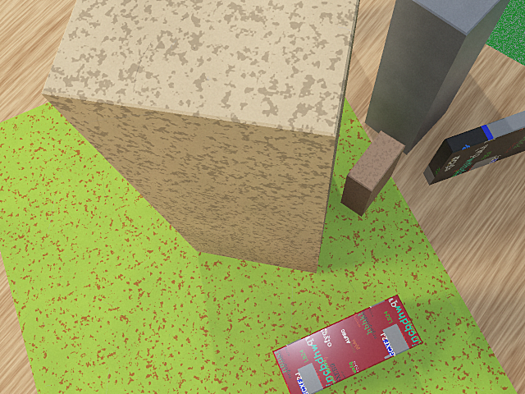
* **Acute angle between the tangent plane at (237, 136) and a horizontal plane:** 90°
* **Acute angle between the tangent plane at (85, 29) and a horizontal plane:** 0°
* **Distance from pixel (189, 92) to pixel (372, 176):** 20.4 centimeters
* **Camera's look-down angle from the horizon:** 71°
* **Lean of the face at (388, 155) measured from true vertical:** 90°
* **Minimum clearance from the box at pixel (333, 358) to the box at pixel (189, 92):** 4.1 centimeters
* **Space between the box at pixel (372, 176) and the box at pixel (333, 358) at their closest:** 6.9 centimeters
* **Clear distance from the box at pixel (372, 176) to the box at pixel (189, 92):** 1.0 centimeters
